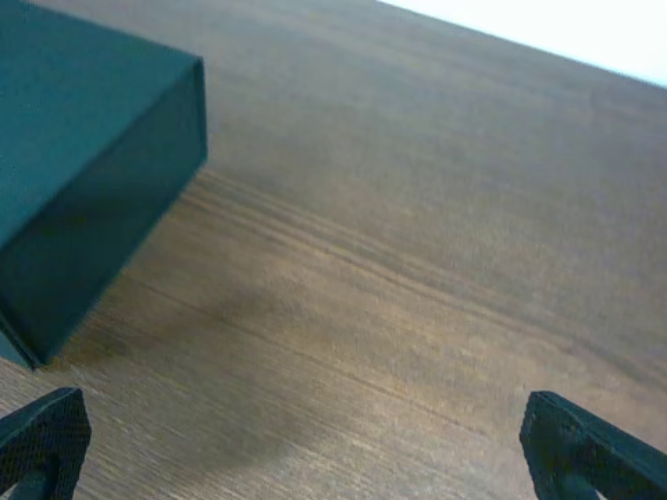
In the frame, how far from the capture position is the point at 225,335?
9.88 inches

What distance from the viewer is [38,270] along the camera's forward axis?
192mm

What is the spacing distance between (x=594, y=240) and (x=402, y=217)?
150mm

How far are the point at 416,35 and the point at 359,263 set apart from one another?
35.1 cm

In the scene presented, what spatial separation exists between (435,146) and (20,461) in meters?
0.38

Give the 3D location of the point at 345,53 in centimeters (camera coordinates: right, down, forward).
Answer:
(1.2, -20.6, 47.3)

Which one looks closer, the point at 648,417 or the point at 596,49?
the point at 648,417

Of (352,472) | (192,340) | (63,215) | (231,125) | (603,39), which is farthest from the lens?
(603,39)

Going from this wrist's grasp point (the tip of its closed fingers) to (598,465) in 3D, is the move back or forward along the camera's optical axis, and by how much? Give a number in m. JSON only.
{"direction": "back", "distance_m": 0.020}

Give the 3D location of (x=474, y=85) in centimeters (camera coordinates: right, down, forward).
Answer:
(14.5, -17.0, 47.4)

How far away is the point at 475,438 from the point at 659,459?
18.8 cm

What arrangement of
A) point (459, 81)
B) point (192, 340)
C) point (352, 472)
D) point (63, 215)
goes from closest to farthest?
point (63, 215)
point (352, 472)
point (192, 340)
point (459, 81)

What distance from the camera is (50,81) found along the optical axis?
232 mm

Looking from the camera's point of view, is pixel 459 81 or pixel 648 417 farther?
pixel 459 81

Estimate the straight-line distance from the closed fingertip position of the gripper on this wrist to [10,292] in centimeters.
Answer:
15.6

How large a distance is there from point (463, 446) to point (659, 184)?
1.080ft

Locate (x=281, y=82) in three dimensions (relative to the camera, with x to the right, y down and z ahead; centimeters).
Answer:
(-4.9, -15.6, 41.8)

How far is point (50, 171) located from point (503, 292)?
0.27m

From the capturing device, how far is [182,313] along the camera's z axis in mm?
254

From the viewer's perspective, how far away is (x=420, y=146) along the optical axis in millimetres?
392

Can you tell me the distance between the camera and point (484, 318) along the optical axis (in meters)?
0.29

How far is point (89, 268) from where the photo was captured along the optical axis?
23.2 centimetres

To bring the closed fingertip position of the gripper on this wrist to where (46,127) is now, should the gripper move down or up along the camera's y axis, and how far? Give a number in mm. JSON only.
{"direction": "up", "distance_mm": 95}

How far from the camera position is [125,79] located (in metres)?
0.24

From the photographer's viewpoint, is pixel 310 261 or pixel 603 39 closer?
pixel 310 261

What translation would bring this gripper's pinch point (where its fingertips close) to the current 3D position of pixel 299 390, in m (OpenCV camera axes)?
(-0.012, 0.040, 0.144)

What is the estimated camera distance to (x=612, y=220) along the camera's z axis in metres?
0.37
